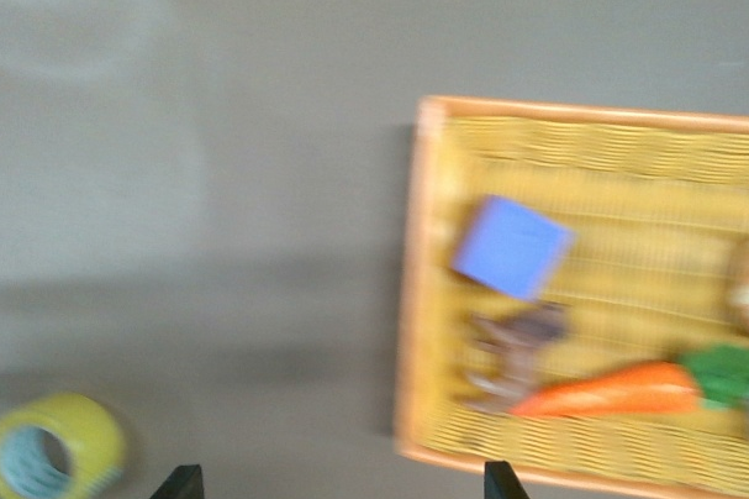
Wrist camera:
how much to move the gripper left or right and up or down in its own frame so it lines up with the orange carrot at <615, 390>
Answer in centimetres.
21.2 centimetres right, then 4.7 centimetres down
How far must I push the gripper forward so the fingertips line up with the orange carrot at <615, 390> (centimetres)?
22.8 centimetres
